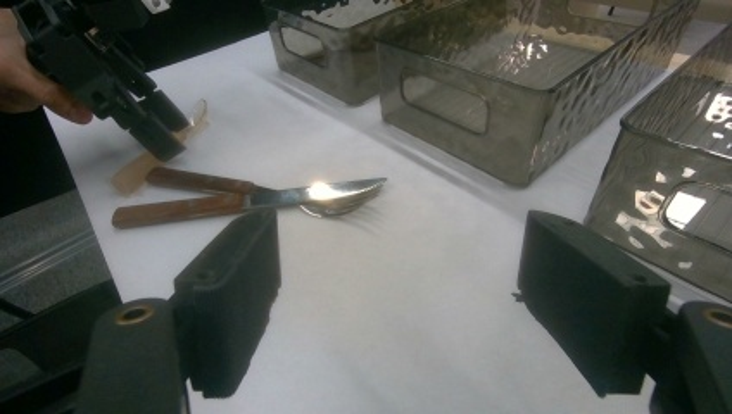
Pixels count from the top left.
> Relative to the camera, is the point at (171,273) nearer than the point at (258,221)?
No
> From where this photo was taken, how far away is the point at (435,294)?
Roughly 21.4 centimetres from the viewpoint.
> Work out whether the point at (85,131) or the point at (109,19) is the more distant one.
The point at (85,131) is further away.
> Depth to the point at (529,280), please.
Close to 9.7 centimetres.
